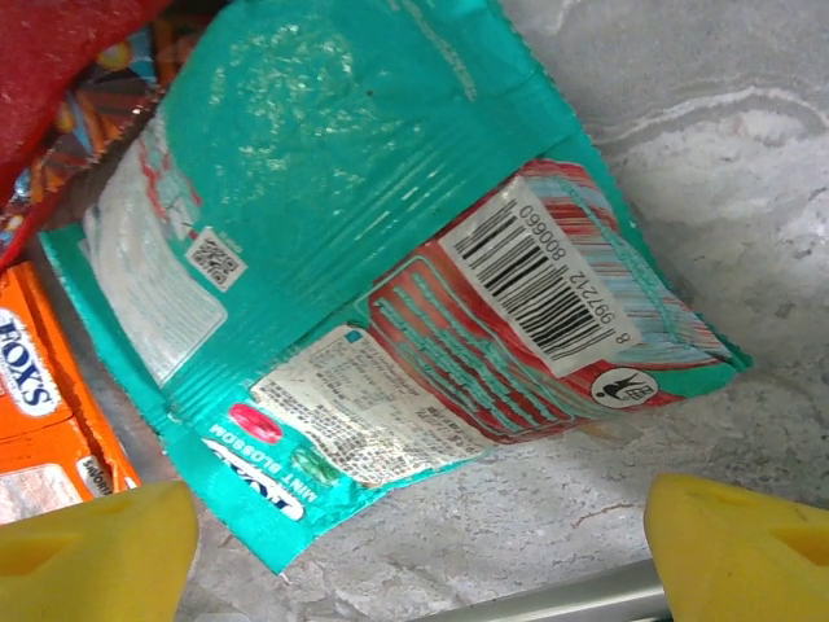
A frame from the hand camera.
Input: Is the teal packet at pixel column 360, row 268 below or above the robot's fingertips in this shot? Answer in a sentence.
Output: In the shot, the teal packet at pixel column 360, row 268 is above the robot's fingertips.
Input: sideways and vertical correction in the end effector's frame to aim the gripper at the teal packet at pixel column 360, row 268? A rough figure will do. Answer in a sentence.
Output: The in-plane displacement from the gripper axis to the teal packet at pixel column 360, row 268 amounts to 1cm left and 4cm up.
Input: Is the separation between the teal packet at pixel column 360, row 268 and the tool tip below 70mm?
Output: Yes
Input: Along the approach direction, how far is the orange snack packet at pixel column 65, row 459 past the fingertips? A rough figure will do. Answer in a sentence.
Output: The forward distance from the fingertips along the approach axis to the orange snack packet at pixel column 65, row 459 is 9cm.
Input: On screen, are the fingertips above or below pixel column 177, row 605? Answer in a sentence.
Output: In the photo, the fingertips are above pixel column 177, row 605.
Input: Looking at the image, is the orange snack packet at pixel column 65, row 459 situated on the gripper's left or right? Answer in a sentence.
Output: To grasp the orange snack packet at pixel column 65, row 459, the jaws have to slide left.
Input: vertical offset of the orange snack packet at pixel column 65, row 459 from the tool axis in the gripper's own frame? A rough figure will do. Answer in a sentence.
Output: The TCP, moving up or down in the end effector's frame to center on the orange snack packet at pixel column 65, row 459, needs to go 7cm down.
